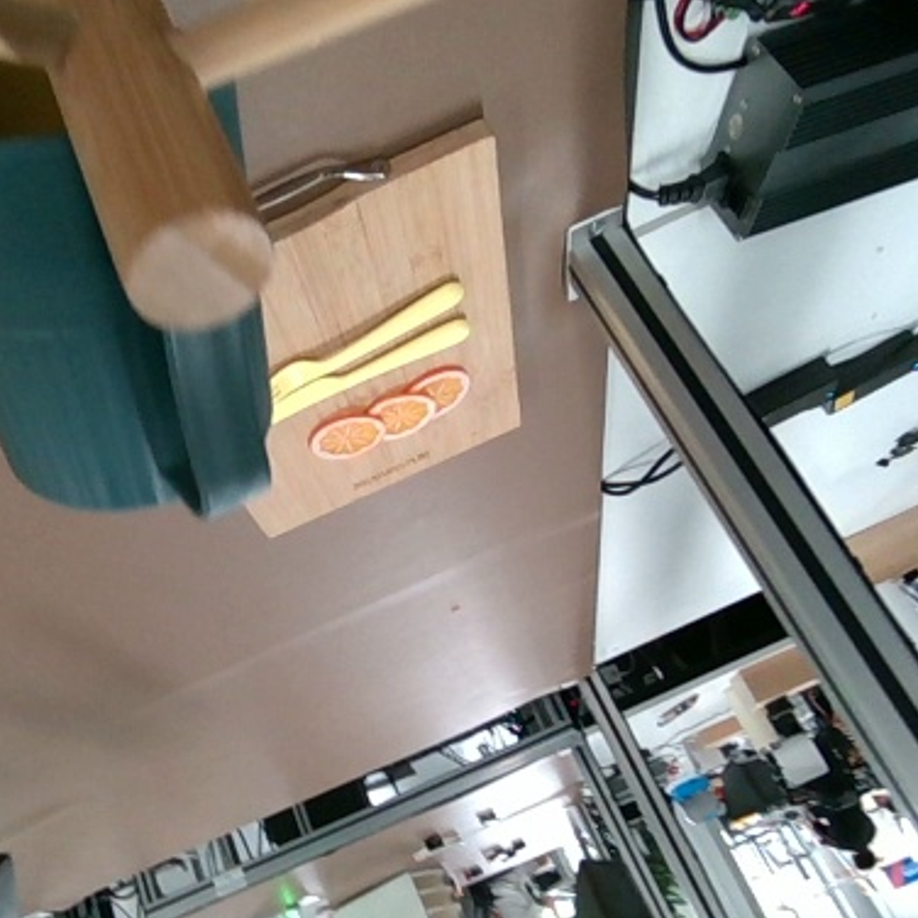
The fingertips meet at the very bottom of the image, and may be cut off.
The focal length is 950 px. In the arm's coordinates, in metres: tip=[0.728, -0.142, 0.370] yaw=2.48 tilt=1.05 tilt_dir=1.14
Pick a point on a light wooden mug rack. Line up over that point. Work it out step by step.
Light wooden mug rack: pixel (133, 79)
Going straight down, the gripper lands at: (112, 404)
Gap right in the image ≈ 0.021 m
Gap up in the image ≈ 0.074 m
Image right, in the arm's axes = (cos(yaw), sin(yaw)) = (cos(2.48), sin(2.48)) = (-0.789, 0.614)
Image up, in the arm's axes = (-sin(yaw), cos(yaw)) = (-0.614, -0.789)
Move = gap right · image right + gap up · image up = 0.021 · (-0.789, 0.614) + 0.074 · (-0.614, -0.789) = (-0.062, -0.045) m
New position = tip + move = (0.728, -0.142) + (-0.062, -0.045) = (0.666, -0.187) m
Distance to move = √((-0.062)² + (-0.045)²) = 0.077 m
Lined up before moving (within 0.02 m)? 0.077 ≥ 0.02, so no
